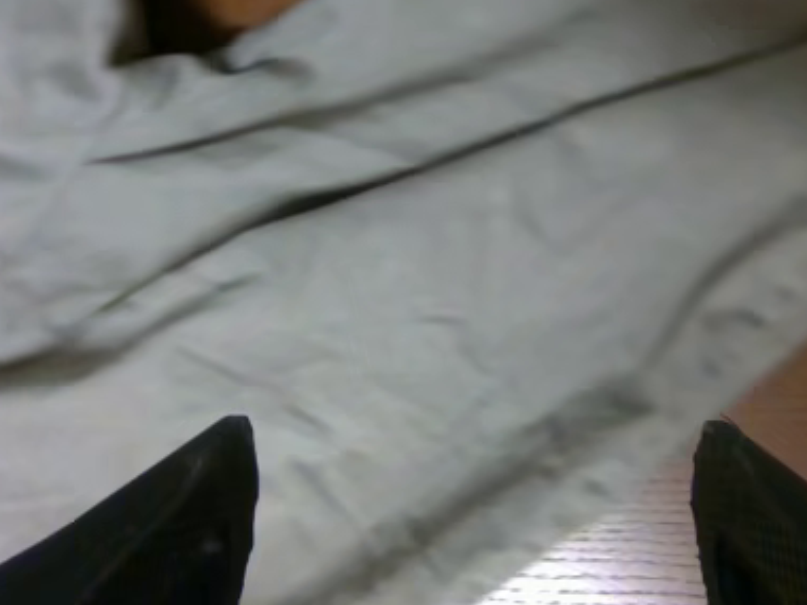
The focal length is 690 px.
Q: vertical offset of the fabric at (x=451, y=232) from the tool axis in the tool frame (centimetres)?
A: Down by 4.7 cm.
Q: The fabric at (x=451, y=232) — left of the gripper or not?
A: Yes.
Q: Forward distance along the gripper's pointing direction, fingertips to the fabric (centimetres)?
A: About 17.8 cm.
